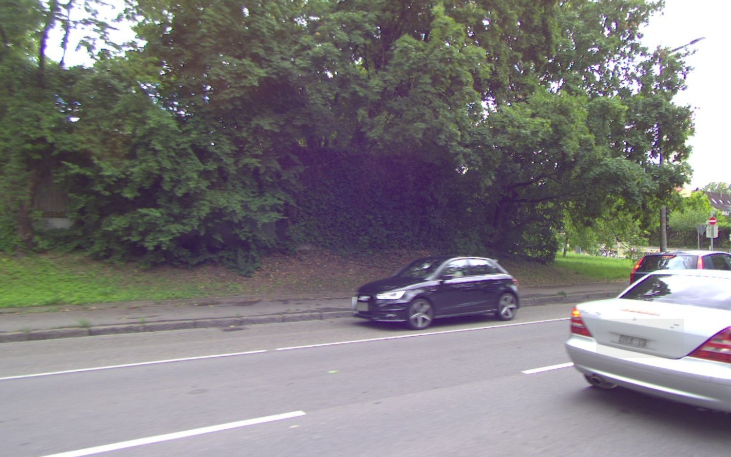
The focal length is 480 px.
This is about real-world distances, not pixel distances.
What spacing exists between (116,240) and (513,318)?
35.0 ft

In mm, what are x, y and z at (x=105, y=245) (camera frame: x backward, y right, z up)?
(-13356, -7332, -468)

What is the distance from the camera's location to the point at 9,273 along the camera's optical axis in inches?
445

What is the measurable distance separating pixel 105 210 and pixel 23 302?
3.70 meters

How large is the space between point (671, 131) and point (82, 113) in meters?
21.3

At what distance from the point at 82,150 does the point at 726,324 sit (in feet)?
43.7

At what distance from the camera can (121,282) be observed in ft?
39.6

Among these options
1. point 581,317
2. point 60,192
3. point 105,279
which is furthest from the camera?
point 60,192

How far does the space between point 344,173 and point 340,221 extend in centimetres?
167

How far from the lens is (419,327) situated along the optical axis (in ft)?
29.2

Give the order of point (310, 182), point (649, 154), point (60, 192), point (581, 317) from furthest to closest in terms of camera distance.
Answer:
point (649, 154)
point (310, 182)
point (60, 192)
point (581, 317)

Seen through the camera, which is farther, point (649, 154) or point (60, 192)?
point (649, 154)

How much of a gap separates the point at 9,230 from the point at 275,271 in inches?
276

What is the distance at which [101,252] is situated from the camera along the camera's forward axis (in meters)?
13.2

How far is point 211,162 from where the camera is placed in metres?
12.5

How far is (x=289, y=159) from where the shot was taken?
634 inches

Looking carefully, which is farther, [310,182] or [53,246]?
[310,182]

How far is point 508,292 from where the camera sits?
35.3ft

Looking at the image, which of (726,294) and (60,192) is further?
(60,192)

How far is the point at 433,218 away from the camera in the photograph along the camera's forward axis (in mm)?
18936

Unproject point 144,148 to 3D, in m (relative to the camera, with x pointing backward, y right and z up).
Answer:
(-11.63, -5.38, 1.87)

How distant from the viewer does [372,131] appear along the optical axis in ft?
40.0

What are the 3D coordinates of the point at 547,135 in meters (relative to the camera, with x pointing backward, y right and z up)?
(-17.67, 6.59, 3.25)
